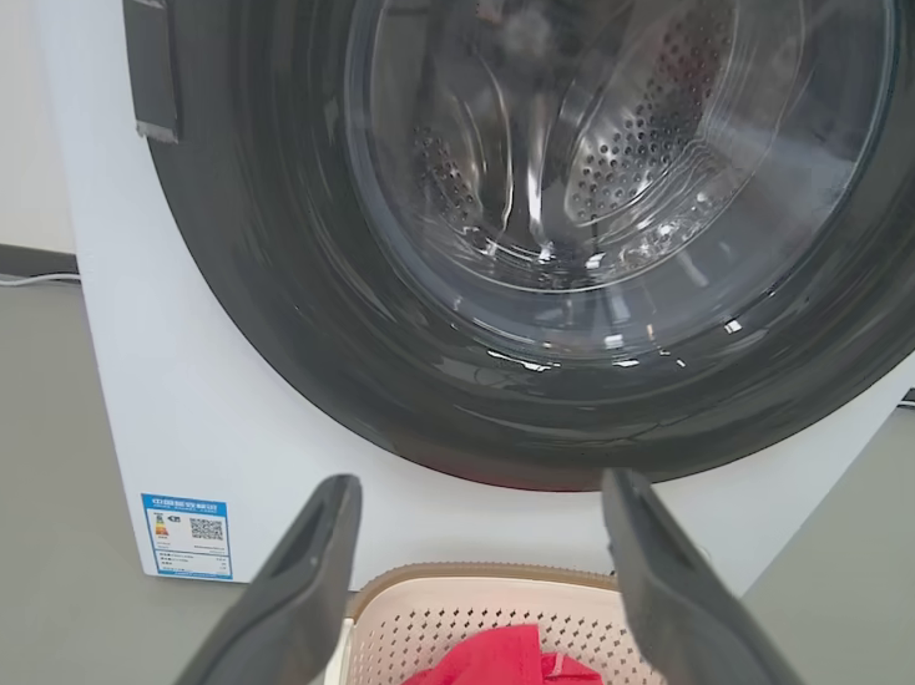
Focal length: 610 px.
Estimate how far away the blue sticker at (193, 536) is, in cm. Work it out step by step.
Physical span ≈ 7.1 cm
Edge pixels: (151, 540), (227, 533)
Span in the image = sqrt((227 - 151)^2 + (540 - 533)^2) = 76 px
Distance from the camera = focal length * physical span / span in the image = 610 * 7.1 / 76 = 57.0 cm
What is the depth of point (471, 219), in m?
0.410
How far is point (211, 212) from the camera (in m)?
0.333
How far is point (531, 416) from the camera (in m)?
0.436
